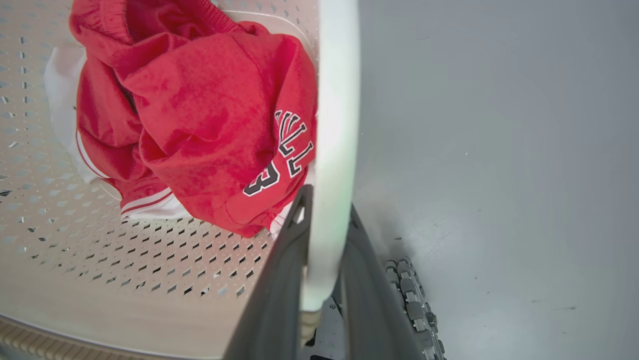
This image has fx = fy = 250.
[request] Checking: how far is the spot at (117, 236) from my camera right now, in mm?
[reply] approx. 232 millimeters
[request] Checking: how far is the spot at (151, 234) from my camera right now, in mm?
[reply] approx. 237 millimeters
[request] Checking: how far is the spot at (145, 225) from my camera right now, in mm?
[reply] approx. 243 millimeters
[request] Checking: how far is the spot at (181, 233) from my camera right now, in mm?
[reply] approx. 239 millimeters
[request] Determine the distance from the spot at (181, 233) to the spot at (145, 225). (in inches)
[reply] approx. 1.6 inches
